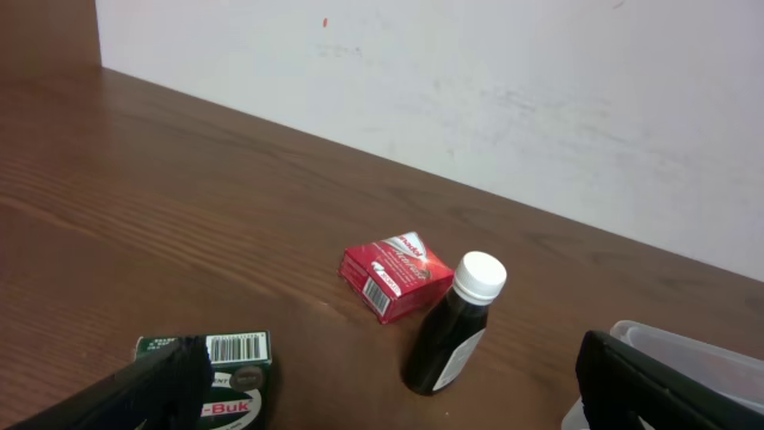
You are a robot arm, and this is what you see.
<question>Find the bottle in the camera frame (x right, y down, z forward) and report its coordinates in cm.</question>
<answer>(4.4, 7.5, 25.6)</answer>
